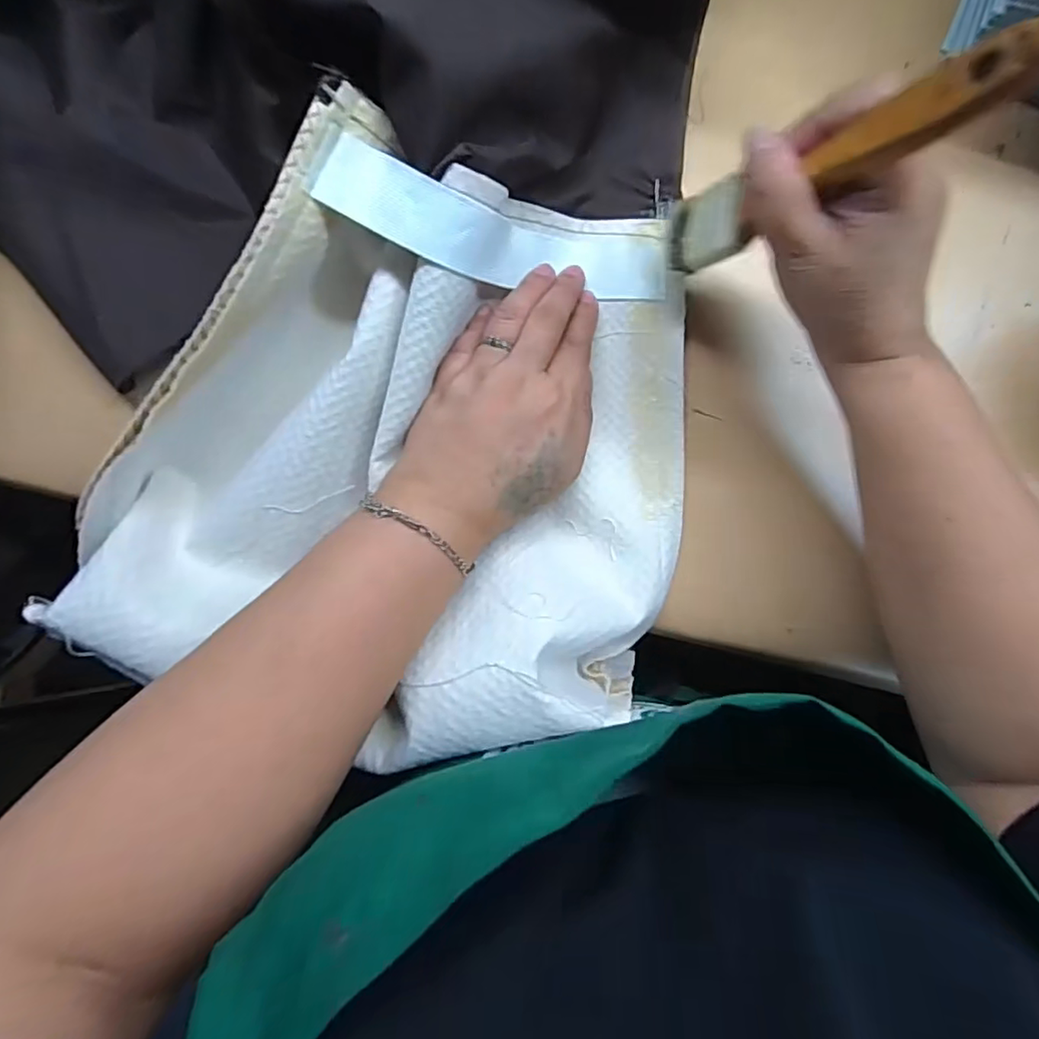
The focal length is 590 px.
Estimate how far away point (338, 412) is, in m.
0.240
